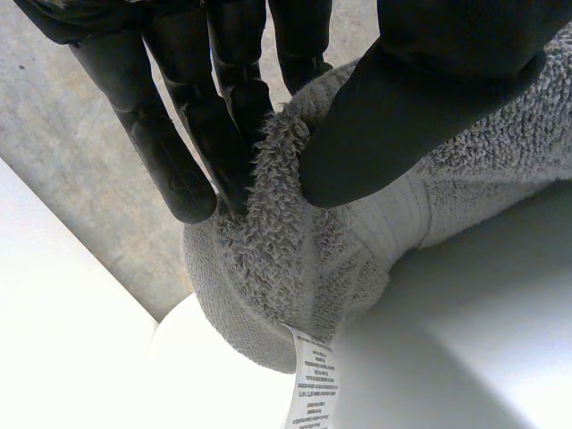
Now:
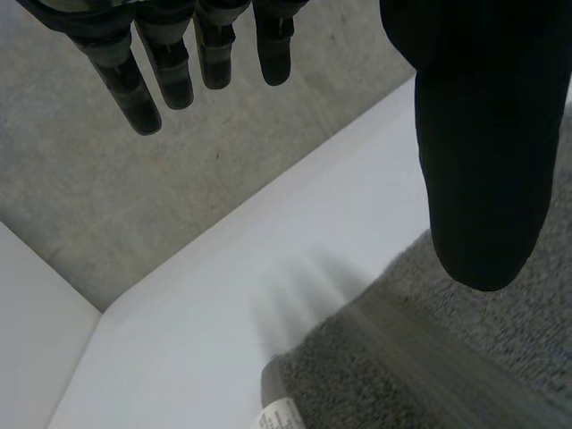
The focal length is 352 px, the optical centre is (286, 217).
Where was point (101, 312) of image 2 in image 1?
[158, 321]
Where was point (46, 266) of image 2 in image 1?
[108, 274]
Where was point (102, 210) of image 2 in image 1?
[161, 219]
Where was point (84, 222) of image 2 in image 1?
[143, 231]
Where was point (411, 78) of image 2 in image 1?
hidden
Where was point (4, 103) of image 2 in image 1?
[75, 116]
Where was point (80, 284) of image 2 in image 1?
[138, 293]
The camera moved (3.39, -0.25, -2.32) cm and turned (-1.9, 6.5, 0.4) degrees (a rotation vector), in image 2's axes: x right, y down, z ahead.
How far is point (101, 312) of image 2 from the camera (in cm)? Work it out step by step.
Same point in image 1: (158, 321)
Lens distortion: small
Corrected for the turn = (158, 321) rotated by (1.9, -6.5, -0.4) degrees = (113, 314)
Disparity in x = 113 − 101 = 12 px
Pixels from centre = 113 − 286 = -173 px
Depth = (focal length × move right − pixels from centre × move ahead) / disparity = (352 × 3.39 − (-173) × (-2.32)) / 12 = (1193.28 − 401.36) / 12 = 791.92 / 12 = 66.0 cm
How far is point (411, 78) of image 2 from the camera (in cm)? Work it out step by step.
Same point in image 1: hidden, so can't triangulate
Estimated depth ≈ 71.3 cm
